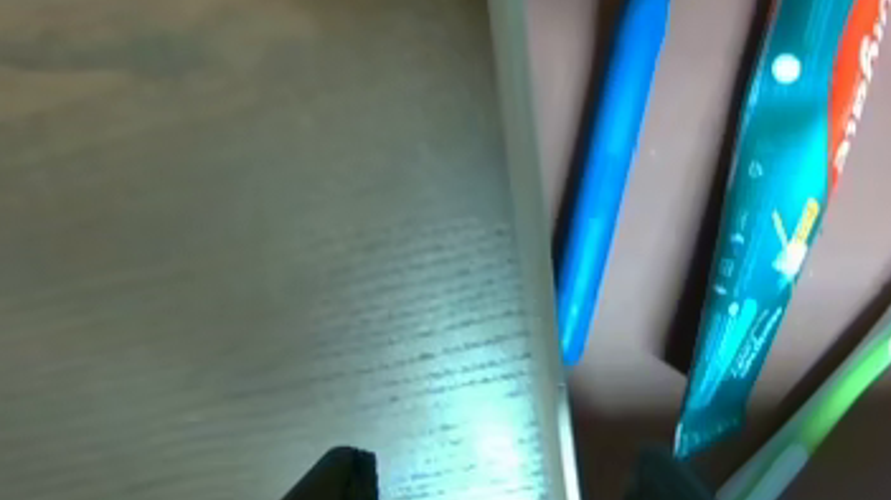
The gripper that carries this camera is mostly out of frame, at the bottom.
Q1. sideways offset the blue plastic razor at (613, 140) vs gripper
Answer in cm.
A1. I'd say 3.0 centimetres to the right.

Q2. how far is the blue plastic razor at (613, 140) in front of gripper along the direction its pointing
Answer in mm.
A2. 102 millimetres along the approach axis.

